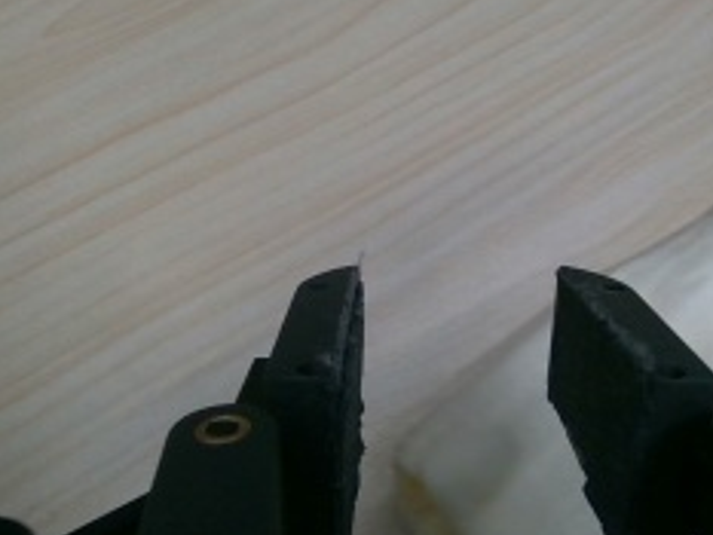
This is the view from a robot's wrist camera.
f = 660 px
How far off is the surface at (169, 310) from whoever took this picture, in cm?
15.4

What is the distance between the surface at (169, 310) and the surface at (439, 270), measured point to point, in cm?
6.2

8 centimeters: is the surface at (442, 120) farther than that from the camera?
yep

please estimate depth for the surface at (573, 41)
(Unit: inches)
7.2

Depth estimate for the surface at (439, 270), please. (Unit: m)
0.152

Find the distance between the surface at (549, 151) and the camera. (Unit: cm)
16.5

